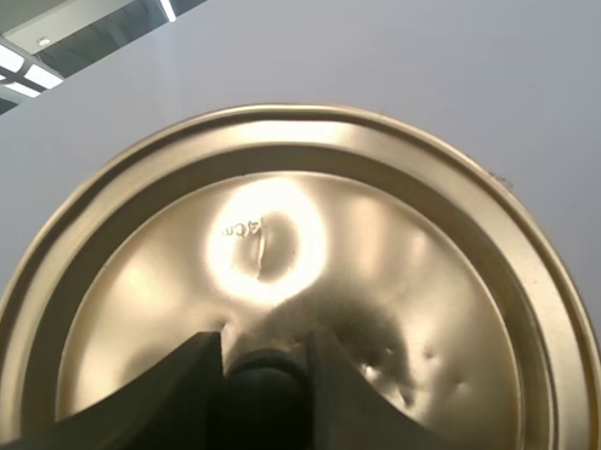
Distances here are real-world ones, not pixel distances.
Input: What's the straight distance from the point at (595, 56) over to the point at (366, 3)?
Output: roughly 20.5cm
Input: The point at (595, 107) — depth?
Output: roughly 37.8cm
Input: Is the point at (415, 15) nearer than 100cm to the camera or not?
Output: yep
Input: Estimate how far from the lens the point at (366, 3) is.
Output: roughly 43.8cm
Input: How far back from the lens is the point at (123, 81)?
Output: roughly 44.0cm
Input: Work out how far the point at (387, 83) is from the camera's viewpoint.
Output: roughly 40.8cm
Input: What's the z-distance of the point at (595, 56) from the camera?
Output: roughly 39.4cm
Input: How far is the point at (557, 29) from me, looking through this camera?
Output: roughly 40.8cm
